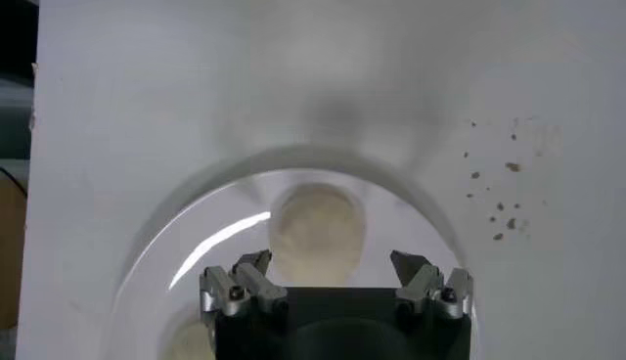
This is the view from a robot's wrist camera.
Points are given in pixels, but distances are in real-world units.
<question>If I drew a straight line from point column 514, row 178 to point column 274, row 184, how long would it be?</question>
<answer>Around 0.221 m.</answer>
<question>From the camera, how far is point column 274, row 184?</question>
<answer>Roughly 0.264 m.</answer>
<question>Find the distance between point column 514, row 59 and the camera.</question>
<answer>The depth is 0.300 m.</answer>
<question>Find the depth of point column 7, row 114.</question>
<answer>I'd say 0.721 m.</answer>
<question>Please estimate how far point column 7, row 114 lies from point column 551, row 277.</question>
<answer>Just about 1.041 m.</answer>
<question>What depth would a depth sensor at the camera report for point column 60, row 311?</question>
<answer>It's about 0.262 m away.</answer>
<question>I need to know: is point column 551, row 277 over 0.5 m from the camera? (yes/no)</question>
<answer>No</answer>
